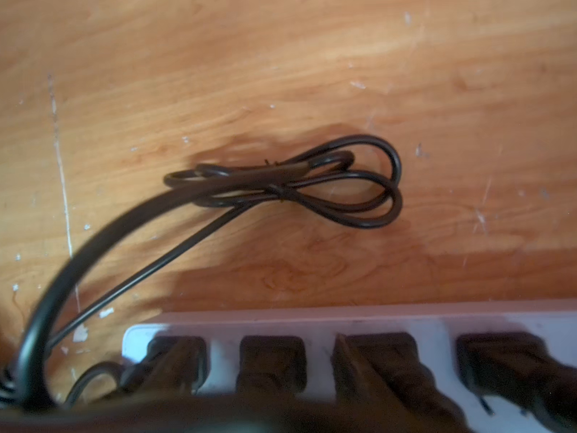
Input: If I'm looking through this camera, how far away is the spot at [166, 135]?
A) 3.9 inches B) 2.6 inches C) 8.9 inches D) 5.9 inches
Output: D)
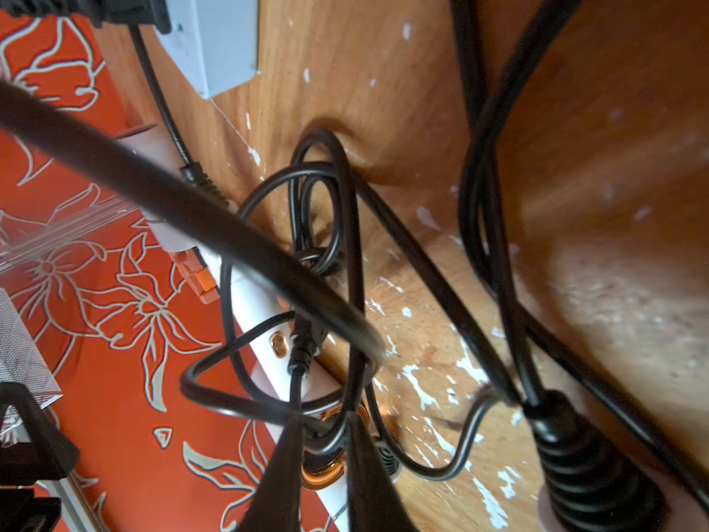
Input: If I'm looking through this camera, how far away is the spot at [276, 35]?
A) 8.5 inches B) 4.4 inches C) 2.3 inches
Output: B)
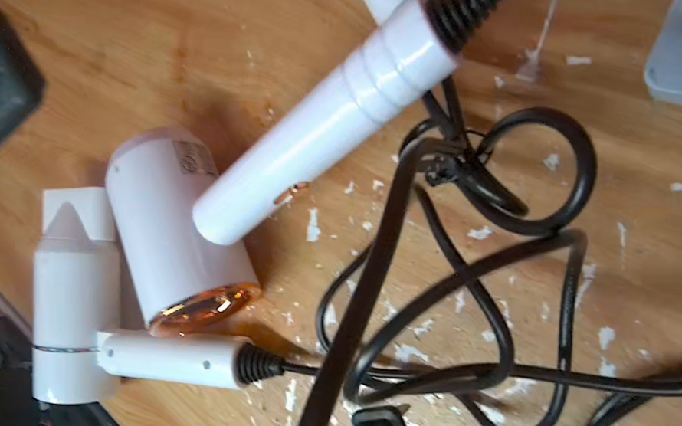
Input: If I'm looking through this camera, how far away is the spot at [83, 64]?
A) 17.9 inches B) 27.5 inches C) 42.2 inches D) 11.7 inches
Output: A)
